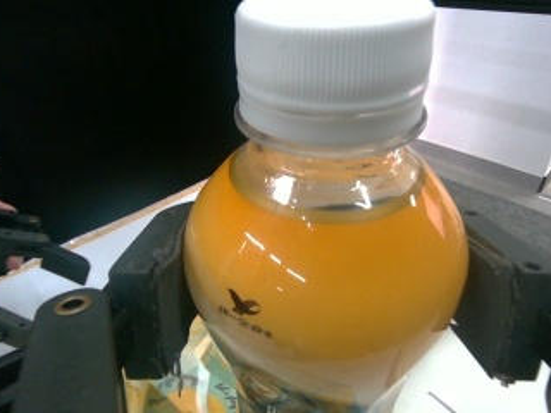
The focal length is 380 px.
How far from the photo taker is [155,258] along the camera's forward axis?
0.239 feet

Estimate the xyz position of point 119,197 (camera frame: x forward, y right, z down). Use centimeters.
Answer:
(133.9, -55.2, -3.3)

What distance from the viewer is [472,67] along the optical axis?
150.4 cm

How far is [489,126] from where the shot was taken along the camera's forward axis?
5.117 ft

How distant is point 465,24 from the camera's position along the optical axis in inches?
57.11

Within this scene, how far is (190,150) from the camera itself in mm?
1424

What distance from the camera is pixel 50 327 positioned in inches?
2.38

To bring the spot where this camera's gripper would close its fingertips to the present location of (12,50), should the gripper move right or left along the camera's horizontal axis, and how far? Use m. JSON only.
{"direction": "left", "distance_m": 0.684}

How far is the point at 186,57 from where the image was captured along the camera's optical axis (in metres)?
1.267

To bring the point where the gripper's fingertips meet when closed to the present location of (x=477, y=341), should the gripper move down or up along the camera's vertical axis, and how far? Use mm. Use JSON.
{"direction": "down", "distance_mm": 23}

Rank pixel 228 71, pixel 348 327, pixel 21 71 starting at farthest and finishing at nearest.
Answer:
pixel 228 71 → pixel 21 71 → pixel 348 327

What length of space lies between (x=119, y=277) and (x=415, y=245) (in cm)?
5.4

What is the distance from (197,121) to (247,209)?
1388 mm

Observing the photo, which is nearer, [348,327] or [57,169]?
[348,327]

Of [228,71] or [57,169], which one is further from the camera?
[228,71]

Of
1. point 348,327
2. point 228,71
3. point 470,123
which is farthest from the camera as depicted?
point 470,123

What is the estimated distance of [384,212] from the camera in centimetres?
6.5

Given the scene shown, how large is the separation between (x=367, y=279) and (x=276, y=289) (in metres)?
0.015

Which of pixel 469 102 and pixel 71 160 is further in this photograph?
pixel 469 102

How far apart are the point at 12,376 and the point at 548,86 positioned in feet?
5.610

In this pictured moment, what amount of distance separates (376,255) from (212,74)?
139.7cm

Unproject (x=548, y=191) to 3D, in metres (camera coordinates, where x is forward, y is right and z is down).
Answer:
(1.534, 1.144, -0.061)

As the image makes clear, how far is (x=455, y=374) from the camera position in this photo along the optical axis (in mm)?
301

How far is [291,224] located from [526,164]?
1806 millimetres

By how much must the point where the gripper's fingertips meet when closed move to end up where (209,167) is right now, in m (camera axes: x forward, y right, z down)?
(1.394, -0.275, -0.161)

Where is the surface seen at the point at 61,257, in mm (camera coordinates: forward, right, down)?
(310, -176, 42)

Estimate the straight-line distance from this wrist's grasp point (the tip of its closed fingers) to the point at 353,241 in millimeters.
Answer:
49
